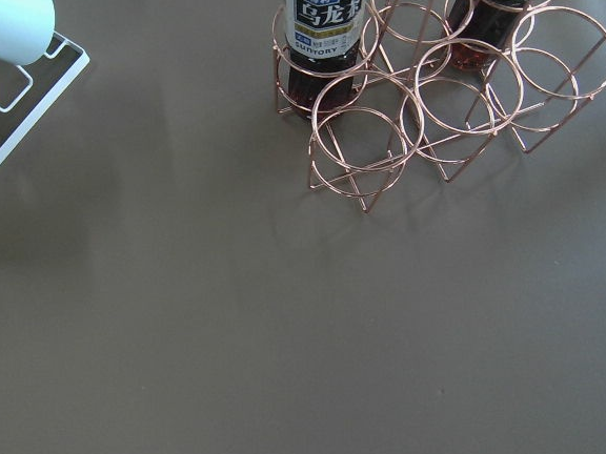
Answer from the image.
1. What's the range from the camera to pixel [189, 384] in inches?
Estimated at 17.3in.
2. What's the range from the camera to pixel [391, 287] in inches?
Estimated at 18.4in.
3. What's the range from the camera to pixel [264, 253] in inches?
Estimated at 18.7in.
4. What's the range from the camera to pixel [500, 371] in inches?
Estimated at 17.7in.
